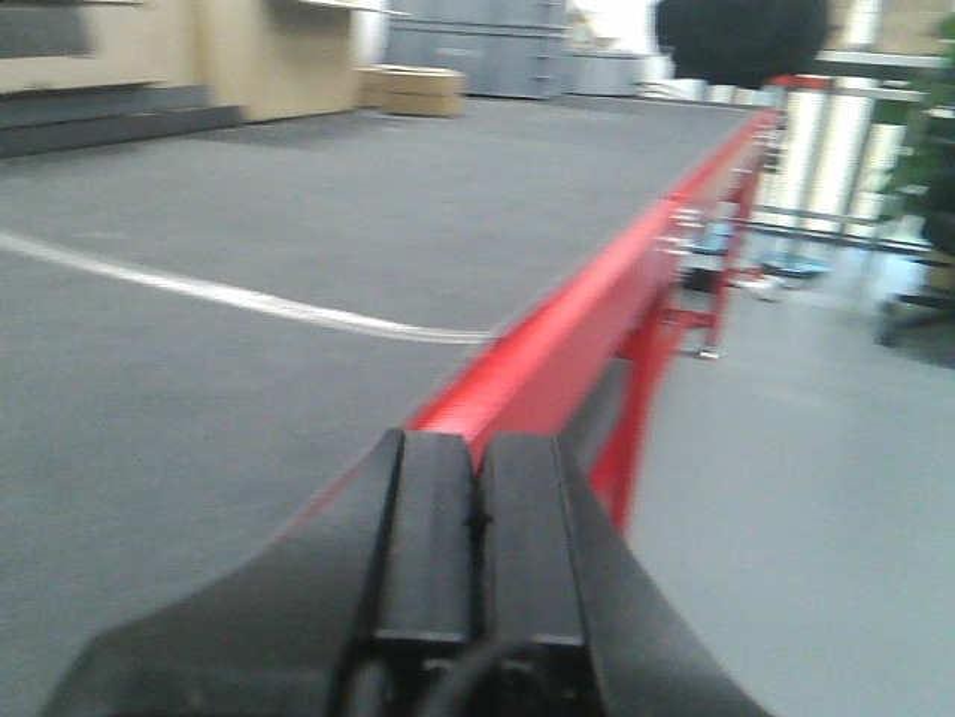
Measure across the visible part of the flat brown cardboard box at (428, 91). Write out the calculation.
Physical size ~ 19.6 cm
Endpoints: (382, 88), (461, 94)
Apparent size = sqrt((461 - 382)**2 + (94 - 88)**2) = 79 px
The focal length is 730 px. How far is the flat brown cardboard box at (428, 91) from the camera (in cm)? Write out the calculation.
Depth = focal length * physical size / apparent size = 730 * 19.6 / 79 = 181.1 cm
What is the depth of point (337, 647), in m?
0.07
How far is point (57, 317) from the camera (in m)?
0.51
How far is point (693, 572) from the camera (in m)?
1.74
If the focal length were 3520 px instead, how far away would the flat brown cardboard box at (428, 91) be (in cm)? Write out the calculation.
Depth = focal length * physical size / apparent size = 3520 * 19.6 / 79 = 873.3 cm
